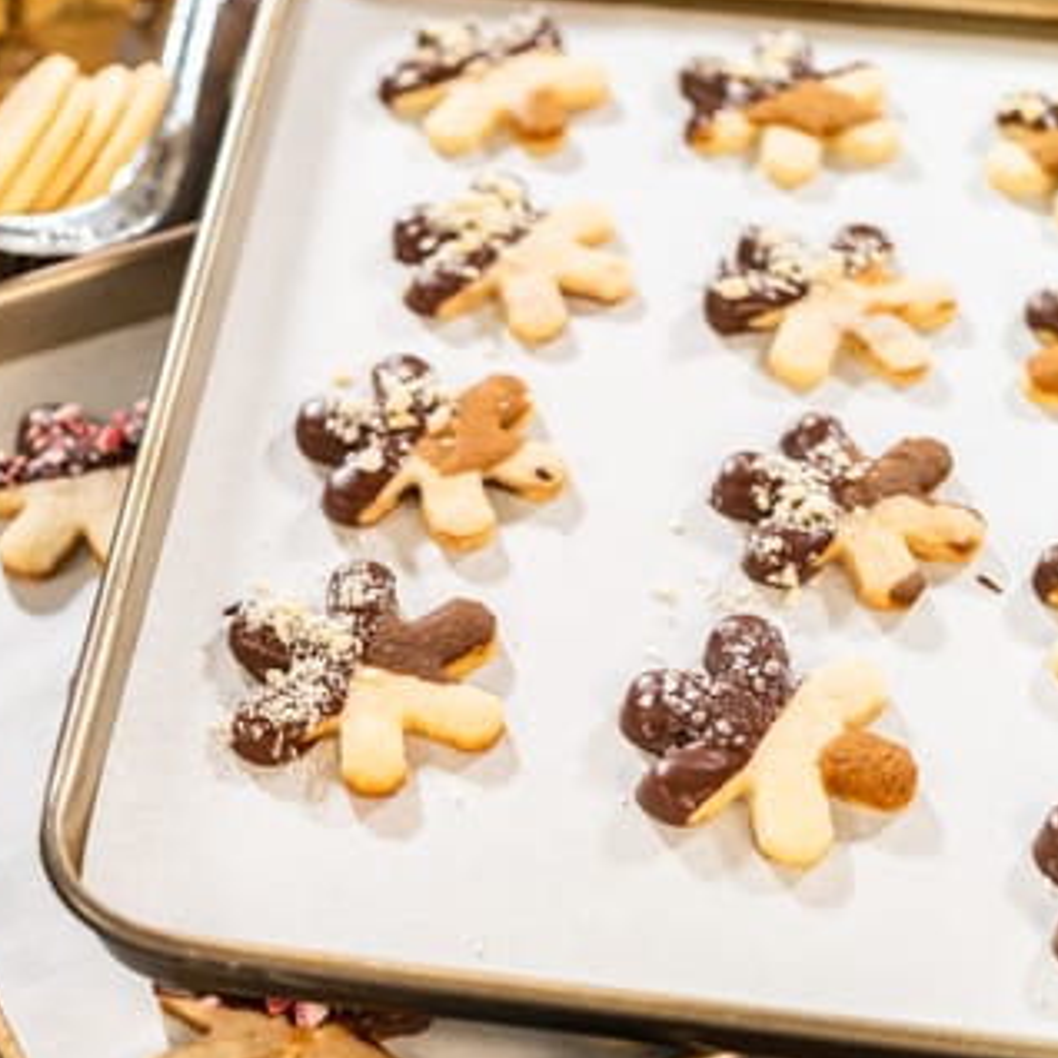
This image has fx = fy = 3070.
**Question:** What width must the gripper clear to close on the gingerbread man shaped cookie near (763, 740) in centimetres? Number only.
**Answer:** 6.8

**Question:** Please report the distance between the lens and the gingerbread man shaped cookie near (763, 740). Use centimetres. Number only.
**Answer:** 70.3

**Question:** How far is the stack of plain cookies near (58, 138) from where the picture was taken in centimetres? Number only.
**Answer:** 89.1

